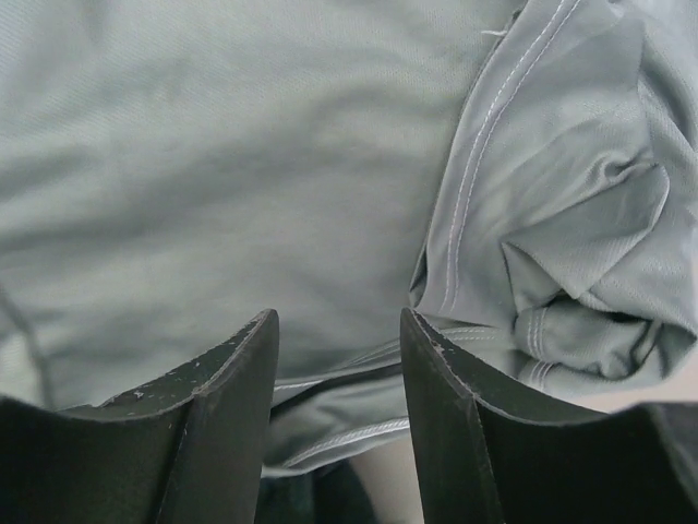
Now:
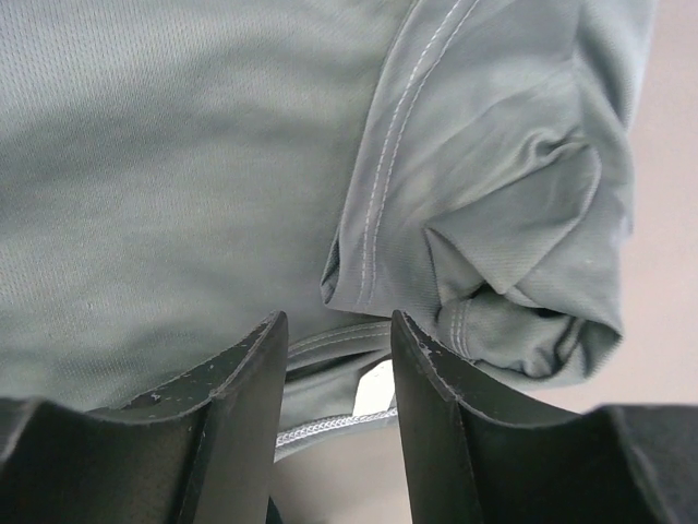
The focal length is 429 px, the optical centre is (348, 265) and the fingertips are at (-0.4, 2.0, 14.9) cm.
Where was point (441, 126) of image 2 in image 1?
[515, 152]
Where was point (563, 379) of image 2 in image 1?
[640, 380]
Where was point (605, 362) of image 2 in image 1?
[683, 364]
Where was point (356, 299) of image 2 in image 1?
[441, 304]
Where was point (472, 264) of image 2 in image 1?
[547, 272]
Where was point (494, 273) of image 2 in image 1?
[568, 279]
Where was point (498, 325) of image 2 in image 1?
[574, 331]
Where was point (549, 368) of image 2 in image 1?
[625, 370]
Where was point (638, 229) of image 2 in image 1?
out of view
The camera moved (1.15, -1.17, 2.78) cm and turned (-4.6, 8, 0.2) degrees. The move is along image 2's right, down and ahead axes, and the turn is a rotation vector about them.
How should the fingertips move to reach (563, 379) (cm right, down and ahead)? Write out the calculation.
In image 1: (640, 380)
Lens distortion: small
Corrected for the turn = (640, 380) rotated by (4.6, -8, -0.2) degrees = (556, 336)
Disparity in y = 336 - 379 = -43 px
Pixels from centre = 336 - 265 = 71 px
Depth = (focal length × move down - pixels from centre × move ahead) / disparity = (429 × (-1.17) - 71 × 2.78) / (-43) = (-501.93 - 197.38) / (-43) = -699.31 / (-43) = 16.3 cm
Right of the camera = (x - centre x) × depth / focal length = (563 - 348) × 16.3 / 429 = 8.2 cm
Down from the camera = (y - centre y) × depth / focal length = (379 - 265) × 16.3 / 429 = 4.3 cm
Offset = (right, down, depth) - fingertips = (8.2, 4.3, 16.3) - (-0.4, 2.0, 14.9) = (8.6, 2.3, 1.4) cm
Would closing now pinch that exact spot? no
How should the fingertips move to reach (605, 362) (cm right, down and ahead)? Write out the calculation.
In image 1: (683, 364)
Lens distortion: small
Corrected for the turn = (683, 364) rotated by (4.6, -8, -0.2) degrees = (592, 320)
Disparity in y = 320 - 362 = -42 px
Pixels from centre = 320 - 265 = 55 px
Depth = (focal length × move down - pixels from centre × move ahead) / disparity = (429 × (-1.17) - 55 × 2.78) / (-42) = (-501.93 - 152.9) / (-42) = -654.83 / (-42) = 15.6 cm
Right of the camera ≈ 9.5 cm
Down from the camera ≈ 3.6 cm
Offset = (right, down, depth) - fingertips = (9.5, 3.6, 15.6) - (-0.4, 2.0, 14.9) = (9.9, 1.6, 0.7) cm
Would closing now pinch that exact spot? no
